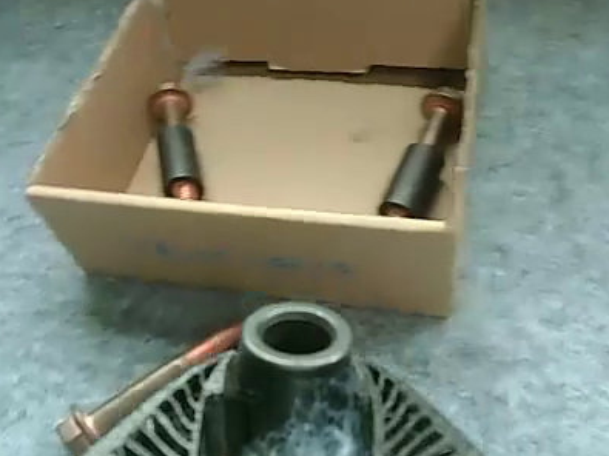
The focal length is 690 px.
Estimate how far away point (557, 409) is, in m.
0.228
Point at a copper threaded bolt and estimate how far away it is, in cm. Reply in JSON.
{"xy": [80, 427], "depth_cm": 22.8}
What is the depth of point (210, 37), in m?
0.343
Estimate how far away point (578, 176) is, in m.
0.287
